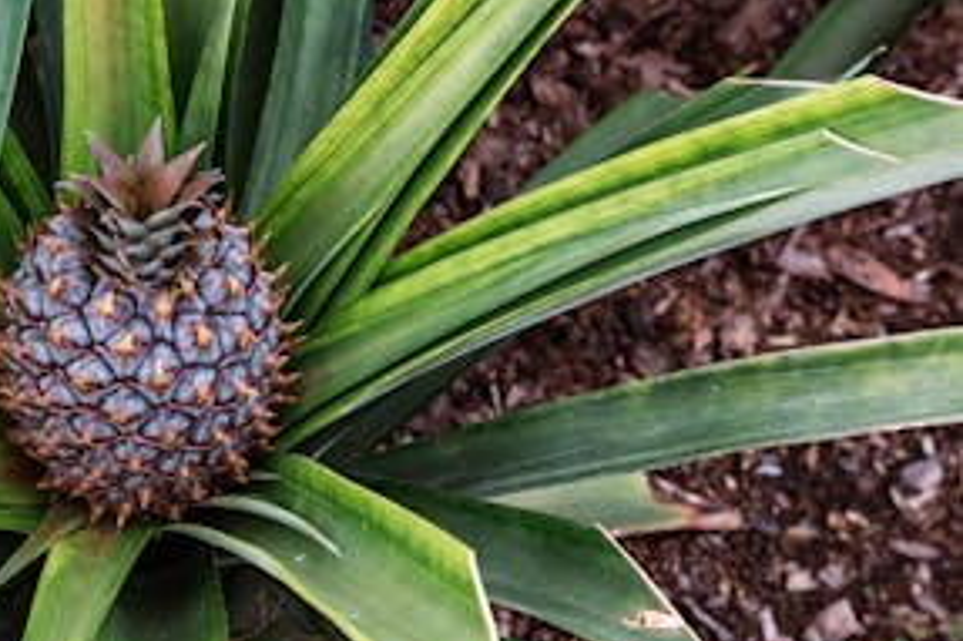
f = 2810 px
| the pineapple crown at 142,206 z-depth | 1015 mm. |
| pixel 75,625 depth | 1034 mm. |
| the pineapple at 142,340 z-depth | 1051 mm. |
| camera range gap pixel 484,451 over pixel 716,172 | 164 mm. |
| Euclidean distance pixel 716,172 to the pineapple crown at 142,206 | 204 mm. |
| measured depth of pixel 219,313 | 1059 mm. |
